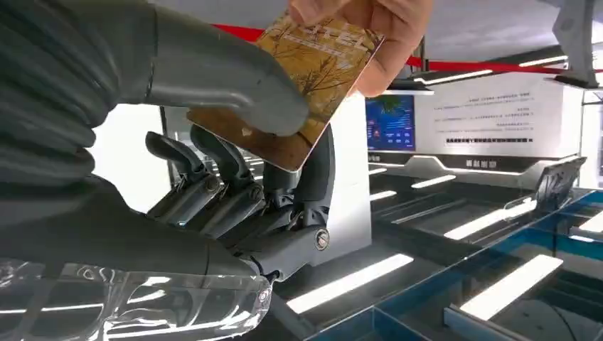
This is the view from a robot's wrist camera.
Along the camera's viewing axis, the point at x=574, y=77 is 7.3 ft out.
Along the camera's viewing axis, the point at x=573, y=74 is 7.3 ft out.
